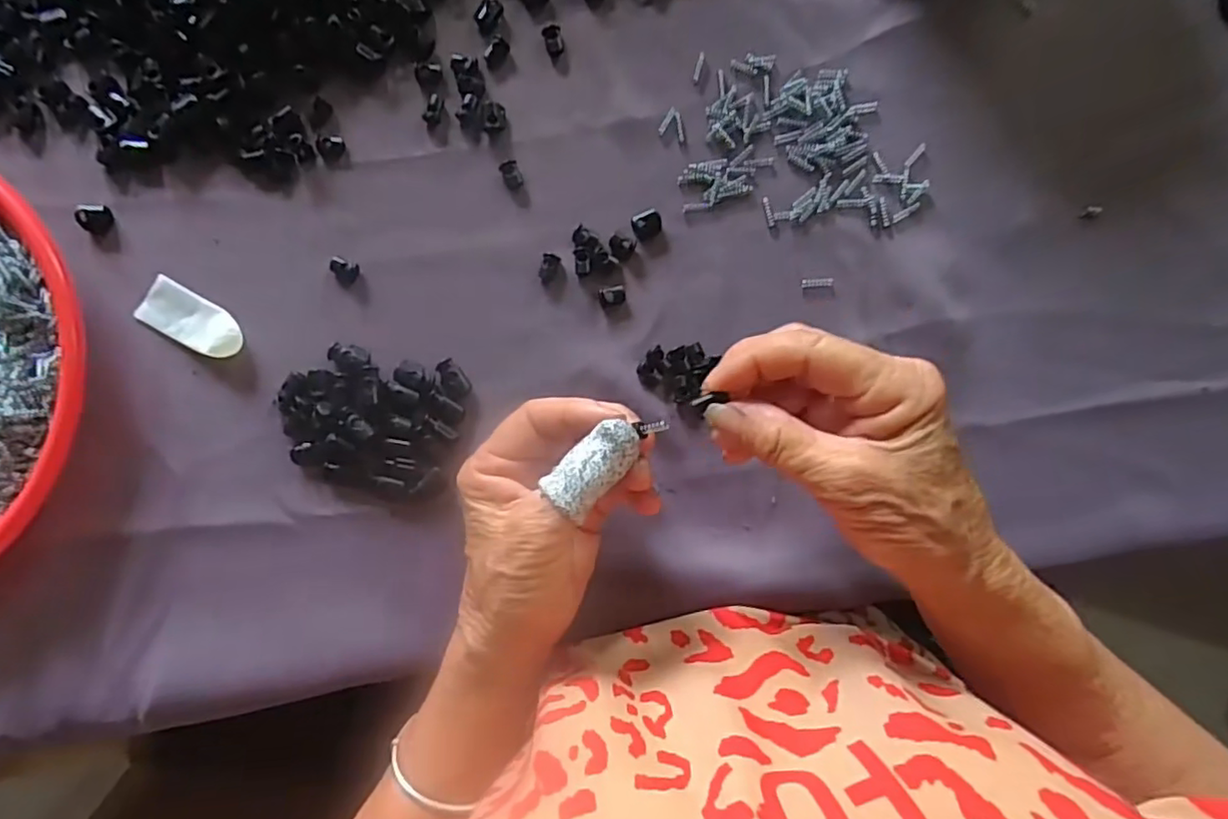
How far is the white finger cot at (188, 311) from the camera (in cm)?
32.8
